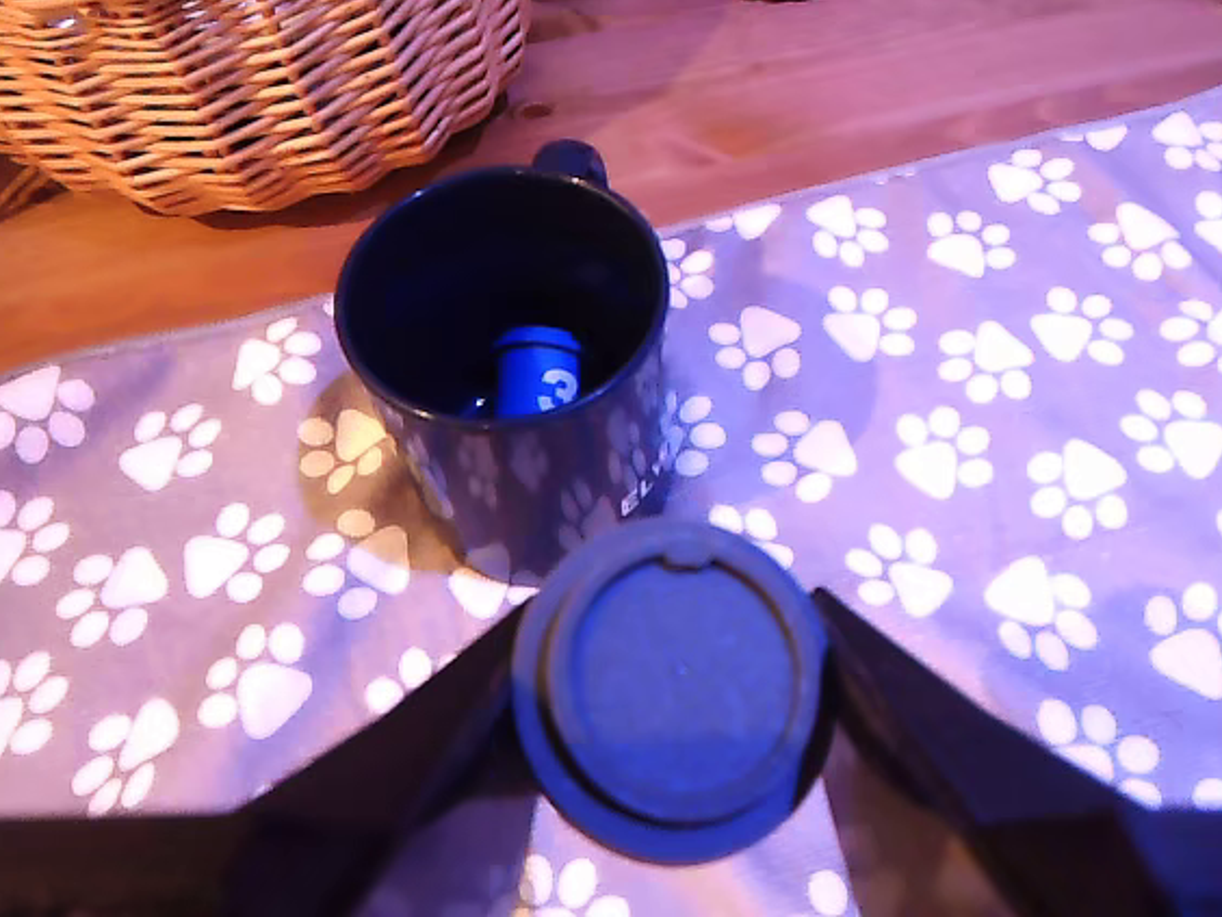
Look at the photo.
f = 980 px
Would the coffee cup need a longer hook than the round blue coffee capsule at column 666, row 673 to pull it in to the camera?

yes

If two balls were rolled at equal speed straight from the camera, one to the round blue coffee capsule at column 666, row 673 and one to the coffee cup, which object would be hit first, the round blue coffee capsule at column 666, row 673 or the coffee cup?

the round blue coffee capsule

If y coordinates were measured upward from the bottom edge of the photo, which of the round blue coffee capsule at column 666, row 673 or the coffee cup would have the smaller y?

the round blue coffee capsule

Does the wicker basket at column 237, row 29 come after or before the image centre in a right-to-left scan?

after

